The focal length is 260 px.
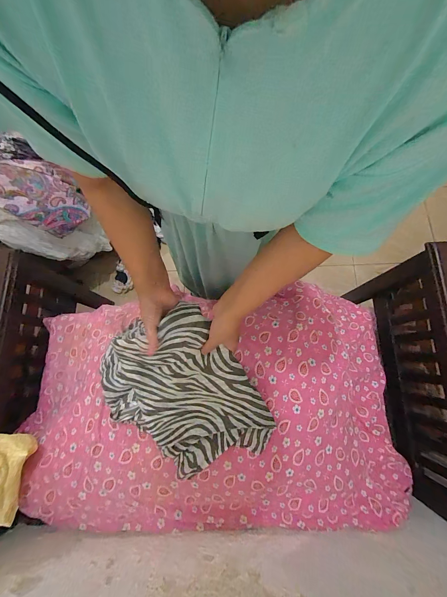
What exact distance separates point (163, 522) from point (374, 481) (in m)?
0.487

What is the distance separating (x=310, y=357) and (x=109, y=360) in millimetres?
436

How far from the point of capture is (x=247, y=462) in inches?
19.95

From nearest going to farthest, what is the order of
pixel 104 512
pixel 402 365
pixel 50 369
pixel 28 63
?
pixel 28 63 → pixel 104 512 → pixel 50 369 → pixel 402 365

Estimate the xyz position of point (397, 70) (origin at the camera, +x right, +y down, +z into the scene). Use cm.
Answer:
(9.4, -12.3, 13.8)

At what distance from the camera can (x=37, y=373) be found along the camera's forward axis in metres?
0.755

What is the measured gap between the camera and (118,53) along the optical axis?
0.156 meters

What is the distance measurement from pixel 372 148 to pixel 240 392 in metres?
0.422

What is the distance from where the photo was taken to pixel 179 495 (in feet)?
1.747

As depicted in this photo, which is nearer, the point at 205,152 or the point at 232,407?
the point at 205,152

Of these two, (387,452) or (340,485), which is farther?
(387,452)

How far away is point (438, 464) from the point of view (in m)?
0.634

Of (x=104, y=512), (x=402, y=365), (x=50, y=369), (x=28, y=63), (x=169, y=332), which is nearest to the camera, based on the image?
(x=28, y=63)

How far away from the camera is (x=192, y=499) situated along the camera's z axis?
53.7 centimetres

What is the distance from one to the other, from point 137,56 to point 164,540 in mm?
775

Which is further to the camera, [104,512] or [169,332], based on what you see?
[104,512]

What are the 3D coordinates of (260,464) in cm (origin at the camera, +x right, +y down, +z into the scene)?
(7.4, 32.9, 50.6)

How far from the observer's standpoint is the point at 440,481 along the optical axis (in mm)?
626

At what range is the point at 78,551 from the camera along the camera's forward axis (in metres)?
0.526

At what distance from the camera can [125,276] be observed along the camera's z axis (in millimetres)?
1160

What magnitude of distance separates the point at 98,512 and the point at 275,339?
1.721 ft

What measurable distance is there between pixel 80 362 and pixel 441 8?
0.759m

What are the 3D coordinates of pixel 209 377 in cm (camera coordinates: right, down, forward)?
(-2.6, 14.7, 47.7)
